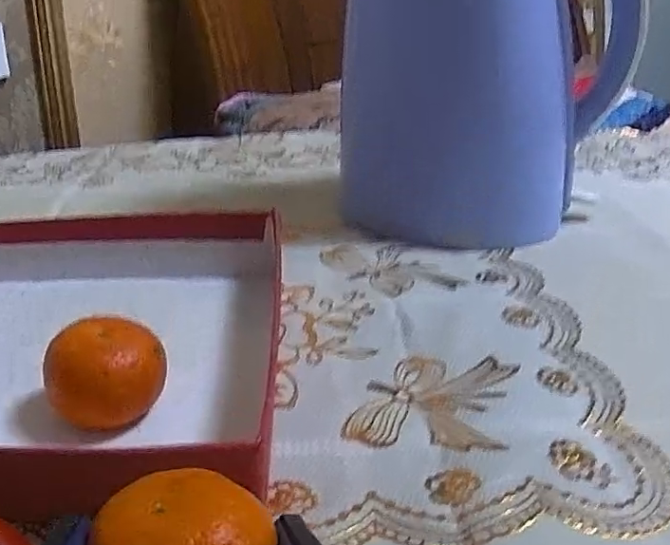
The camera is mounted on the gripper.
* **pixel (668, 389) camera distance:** 269 mm
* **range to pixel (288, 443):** 237 mm
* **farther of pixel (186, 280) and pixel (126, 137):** pixel (126, 137)
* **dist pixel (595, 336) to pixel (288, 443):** 157 mm
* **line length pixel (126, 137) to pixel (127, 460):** 1154 mm
